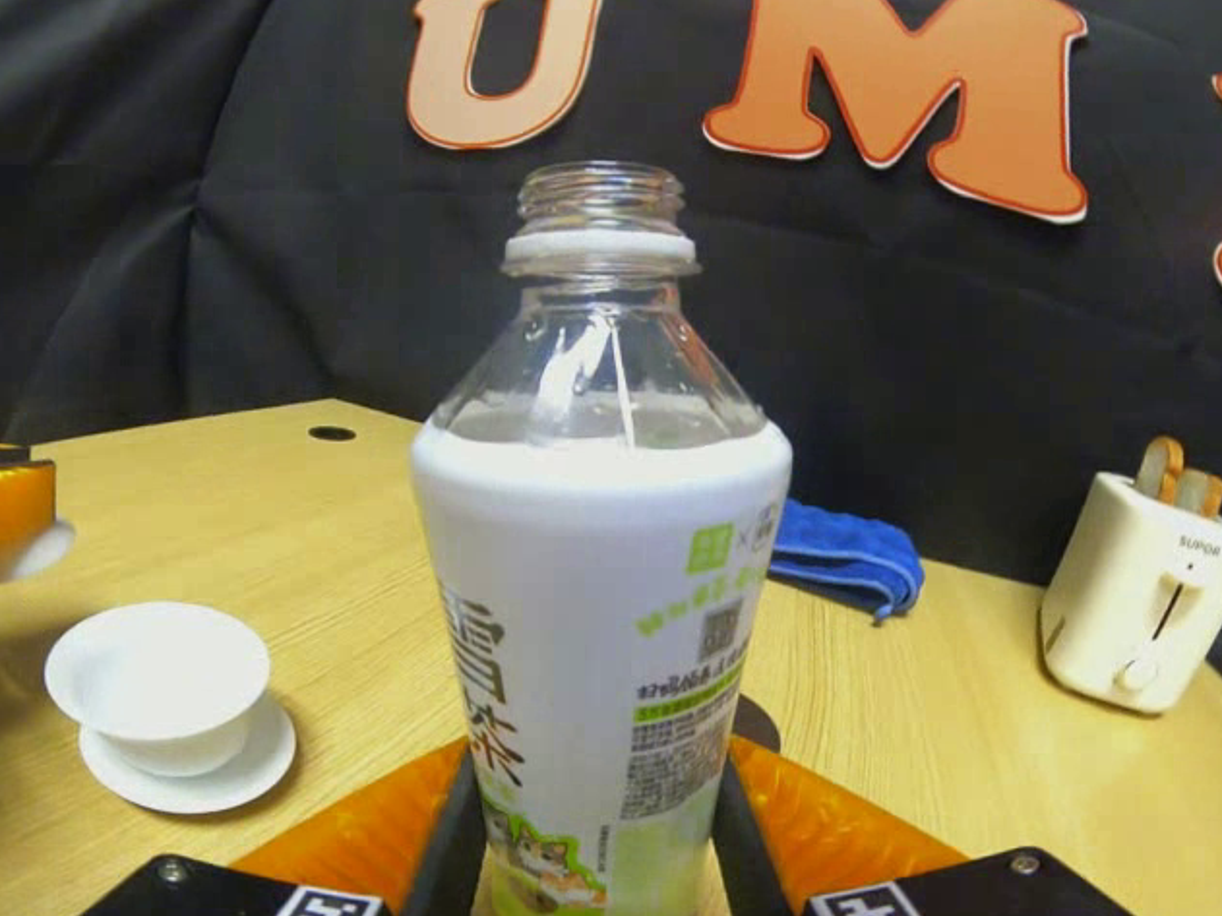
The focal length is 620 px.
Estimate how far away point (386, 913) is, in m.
0.068
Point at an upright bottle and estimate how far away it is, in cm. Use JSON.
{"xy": [601, 574], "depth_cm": 7.9}
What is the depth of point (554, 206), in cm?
8.7
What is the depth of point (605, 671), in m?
0.085
